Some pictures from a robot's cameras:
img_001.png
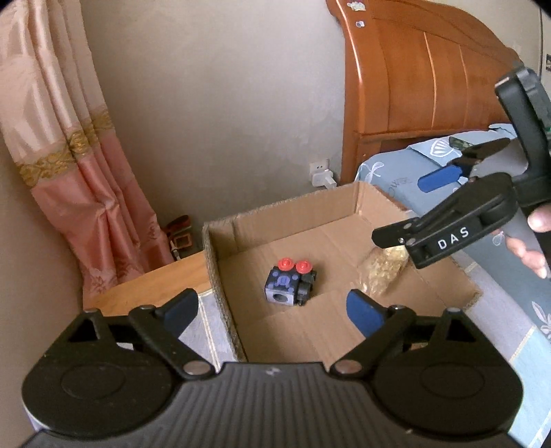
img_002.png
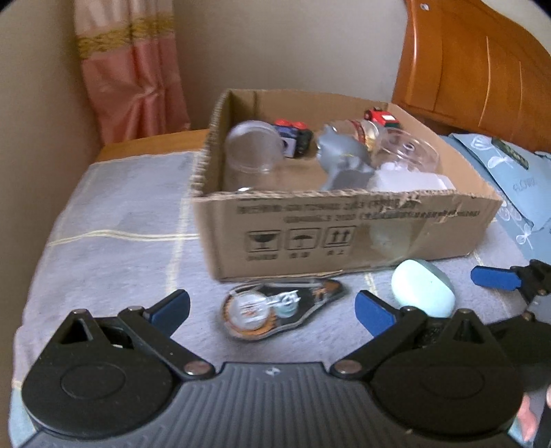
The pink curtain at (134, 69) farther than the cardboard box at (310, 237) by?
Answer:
It's 0.264 m farther away.
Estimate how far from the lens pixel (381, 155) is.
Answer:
Close to 0.277 m.
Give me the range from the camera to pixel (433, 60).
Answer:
Around 0.536 m.
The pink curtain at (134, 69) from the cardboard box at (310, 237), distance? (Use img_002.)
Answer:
Best guess: 0.552 m.
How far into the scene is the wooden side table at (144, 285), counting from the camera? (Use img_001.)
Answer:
Its depth is about 0.340 m.
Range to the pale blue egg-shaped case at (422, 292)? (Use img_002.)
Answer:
Roughly 0.160 m from the viewpoint.
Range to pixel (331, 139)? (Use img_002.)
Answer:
Roughly 0.229 m from the viewpoint.
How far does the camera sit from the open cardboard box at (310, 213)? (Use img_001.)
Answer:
The depth is 0.371 m.
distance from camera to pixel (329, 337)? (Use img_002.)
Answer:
The camera is 0.158 m from pixel (329, 337).
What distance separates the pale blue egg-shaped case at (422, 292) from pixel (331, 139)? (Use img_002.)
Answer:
It's about 0.158 m.
